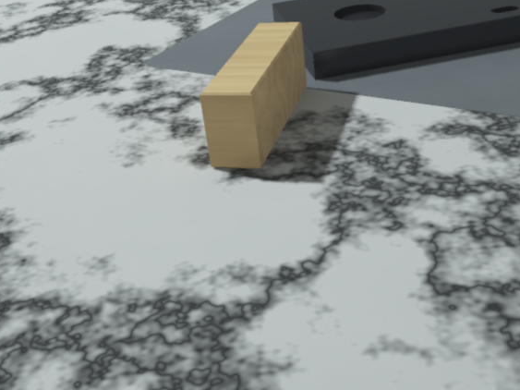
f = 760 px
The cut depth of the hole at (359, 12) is 4 mm.
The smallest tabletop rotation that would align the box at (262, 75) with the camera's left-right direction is 74°.
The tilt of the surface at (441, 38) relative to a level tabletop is 90°.
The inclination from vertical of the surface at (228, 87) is 90°.
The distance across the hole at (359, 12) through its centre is 28 mm.
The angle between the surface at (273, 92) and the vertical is 0°.
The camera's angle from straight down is 60°.
